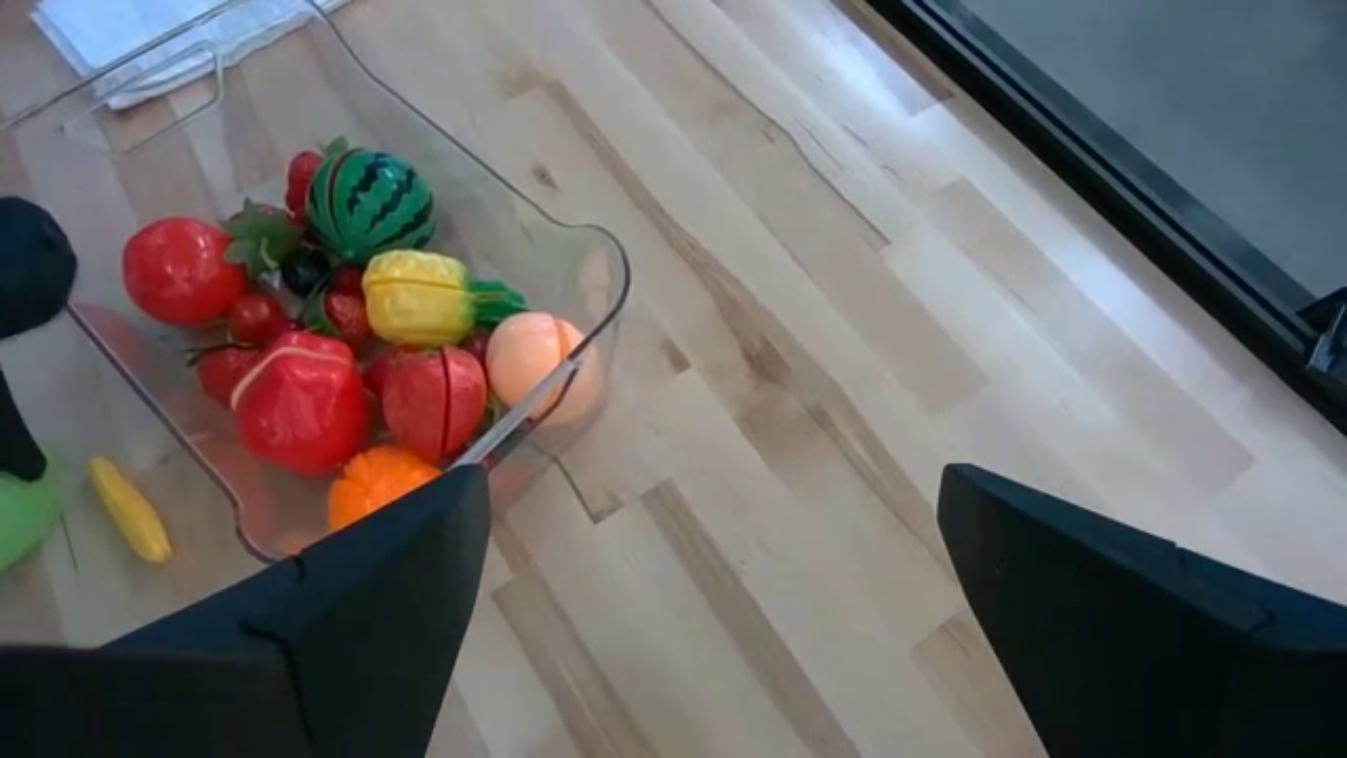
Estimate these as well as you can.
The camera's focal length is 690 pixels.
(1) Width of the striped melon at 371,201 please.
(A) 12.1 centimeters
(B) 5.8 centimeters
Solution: (B) 5.8 centimeters
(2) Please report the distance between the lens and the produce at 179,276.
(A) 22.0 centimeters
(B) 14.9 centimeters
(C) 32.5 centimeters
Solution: (C) 32.5 centimeters
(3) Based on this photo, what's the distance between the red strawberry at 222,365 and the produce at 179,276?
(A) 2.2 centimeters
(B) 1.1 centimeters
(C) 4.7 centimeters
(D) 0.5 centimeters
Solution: (C) 4.7 centimeters
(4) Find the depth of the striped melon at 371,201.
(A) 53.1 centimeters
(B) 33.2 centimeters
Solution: (B) 33.2 centimeters
